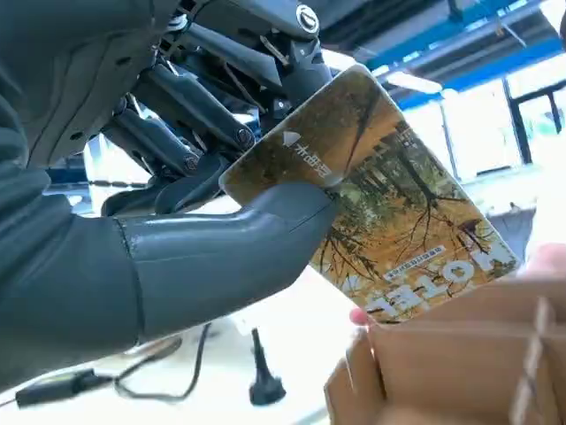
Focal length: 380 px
Of the two, the surface at (x=500, y=307) and the surface at (x=374, y=371), the one nearest the camera is the surface at (x=500, y=307).
The distance of the surface at (x=416, y=380) from the surface at (x=500, y=307) is about 6.3 cm.
The image puts the surface at (x=416, y=380) at a depth of 21.1 cm.
The range from the camera to the surface at (x=390, y=340) is 21.8 cm.
In the real scene, the surface at (x=390, y=340) and the surface at (x=374, y=371) are separated by 2.5 cm, point to point.
